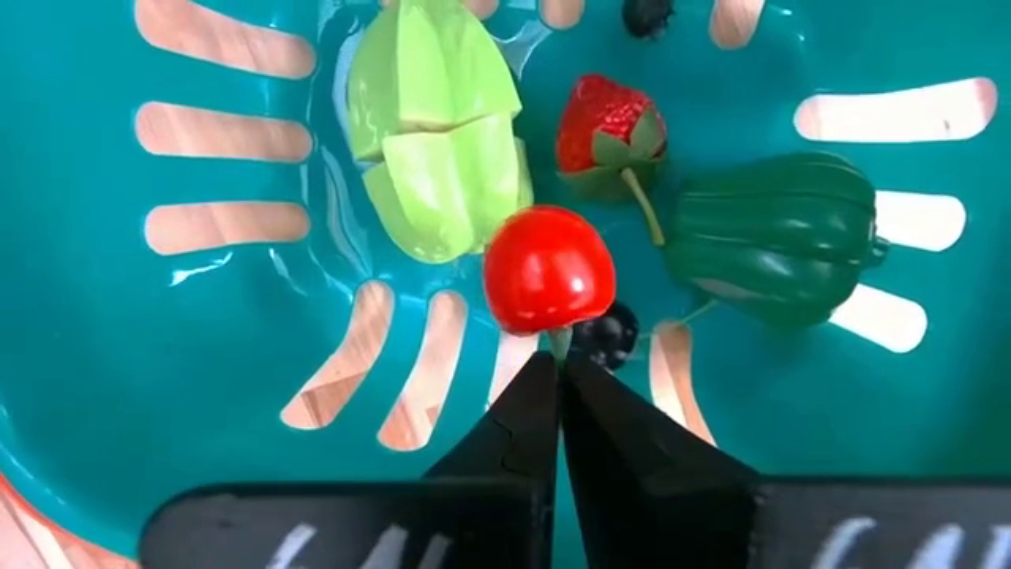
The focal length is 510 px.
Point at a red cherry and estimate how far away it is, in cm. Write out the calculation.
Pixel: (550, 271)
Opposite edges: (501, 325), (592, 227)
Size in pixels = √((592 − 501)² + (325 − 227)²) = 134 px
Real size ≈ 2.7 cm
Distance = focal length × real size ÷ size in pixels = 510 × 2.7 ÷ 134 = 10.3 cm
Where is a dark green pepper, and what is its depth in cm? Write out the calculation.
Pixel: (773, 237)
Opposite edges: (754, 163), (795, 325)
Size in pixels = √((795 − 754)² + (325 − 163)²) = 167 px
Real size ≈ 4.6 cm
Distance = focal length × real size ÷ size in pixels = 510 × 4.6 ÷ 167 = 14.0 cm
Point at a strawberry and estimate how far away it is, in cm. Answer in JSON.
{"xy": [608, 128], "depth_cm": 13.4}
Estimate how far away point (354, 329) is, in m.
0.179
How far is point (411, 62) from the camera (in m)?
0.127
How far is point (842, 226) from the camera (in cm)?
12.6
